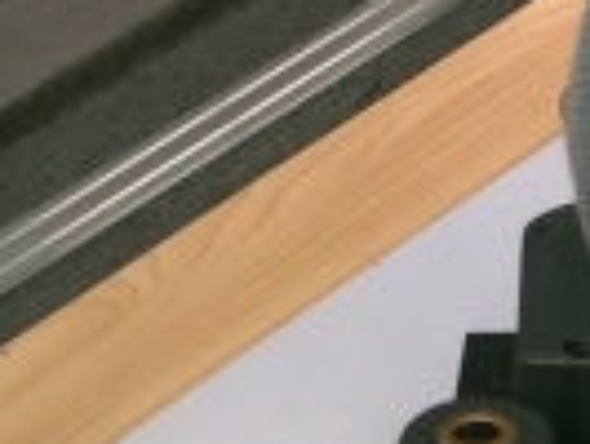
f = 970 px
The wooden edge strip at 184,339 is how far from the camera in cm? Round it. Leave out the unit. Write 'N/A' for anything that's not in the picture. 50
